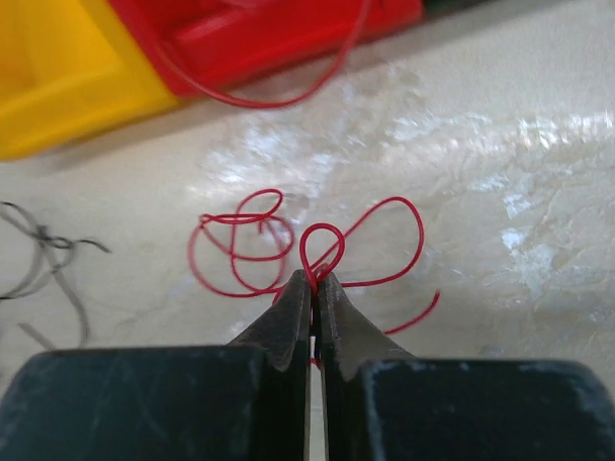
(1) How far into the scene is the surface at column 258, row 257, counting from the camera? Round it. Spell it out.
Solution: twenty-two centimetres
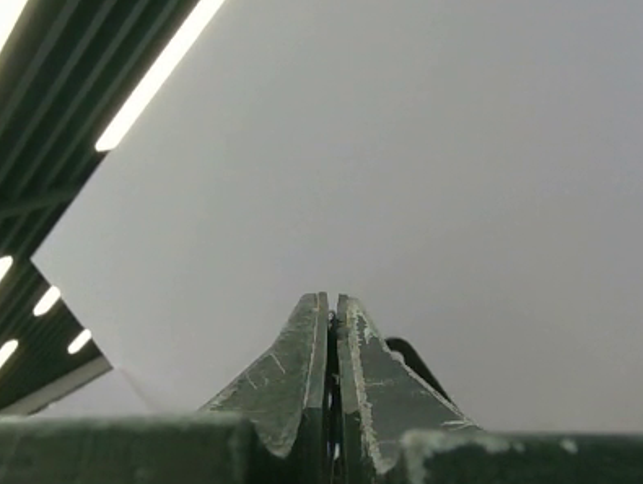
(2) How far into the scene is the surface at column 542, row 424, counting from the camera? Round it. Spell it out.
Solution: eighty-seven centimetres
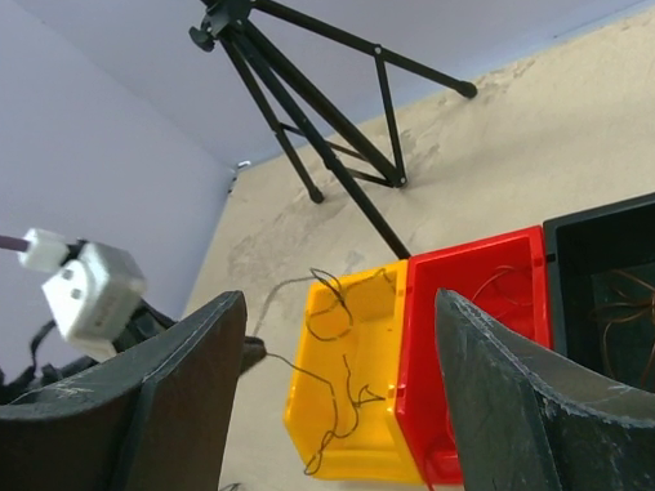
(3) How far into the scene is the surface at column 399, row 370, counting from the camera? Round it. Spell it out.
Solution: forty centimetres
